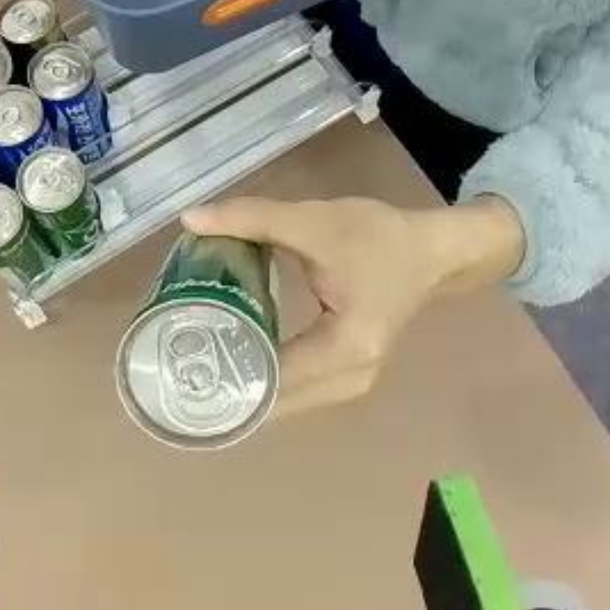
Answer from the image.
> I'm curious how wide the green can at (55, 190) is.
Approximately 4.7 centimeters.
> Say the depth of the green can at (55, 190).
Approximately 59.9 centimeters.
